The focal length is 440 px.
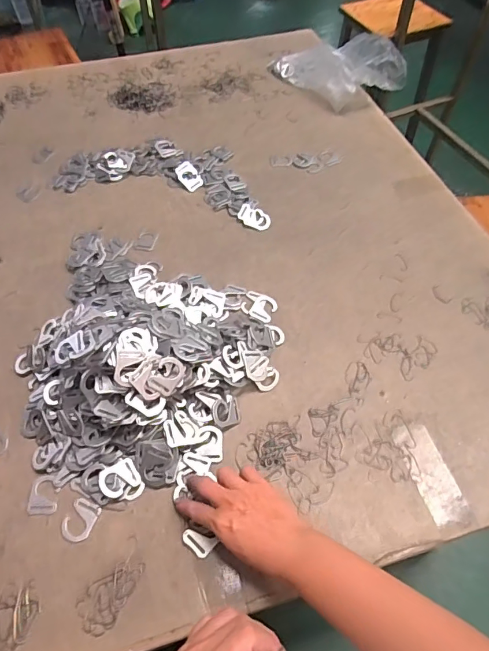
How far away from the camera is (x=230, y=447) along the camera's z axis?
1.812 ft

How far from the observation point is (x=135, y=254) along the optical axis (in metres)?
0.74

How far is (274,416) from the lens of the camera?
0.58m

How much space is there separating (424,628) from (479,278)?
0.54m

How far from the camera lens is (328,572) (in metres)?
0.38

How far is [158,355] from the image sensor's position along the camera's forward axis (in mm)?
535

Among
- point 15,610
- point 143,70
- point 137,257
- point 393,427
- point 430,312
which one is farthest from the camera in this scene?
point 143,70

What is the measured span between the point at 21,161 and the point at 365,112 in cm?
72.9

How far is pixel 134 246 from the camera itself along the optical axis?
747mm

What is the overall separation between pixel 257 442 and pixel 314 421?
0.262ft

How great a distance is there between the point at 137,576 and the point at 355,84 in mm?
980

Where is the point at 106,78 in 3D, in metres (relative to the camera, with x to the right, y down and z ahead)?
(-0.328, -0.586, 1.046)

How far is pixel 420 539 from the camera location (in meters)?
0.49

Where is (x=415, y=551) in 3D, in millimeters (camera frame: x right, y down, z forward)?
(189, 250, 487)

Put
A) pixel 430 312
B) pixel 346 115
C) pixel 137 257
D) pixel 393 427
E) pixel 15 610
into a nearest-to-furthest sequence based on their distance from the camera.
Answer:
pixel 15 610 < pixel 393 427 < pixel 430 312 < pixel 137 257 < pixel 346 115

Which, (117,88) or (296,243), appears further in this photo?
(117,88)

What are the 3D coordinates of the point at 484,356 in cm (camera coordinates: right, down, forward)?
(33.7, 4.4, 62.0)

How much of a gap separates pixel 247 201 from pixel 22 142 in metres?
0.50

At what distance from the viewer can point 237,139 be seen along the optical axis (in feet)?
2.99

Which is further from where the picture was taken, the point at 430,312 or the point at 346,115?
the point at 346,115

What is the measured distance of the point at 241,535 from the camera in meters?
0.43

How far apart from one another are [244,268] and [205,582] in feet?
1.48

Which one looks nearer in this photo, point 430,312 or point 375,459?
point 375,459
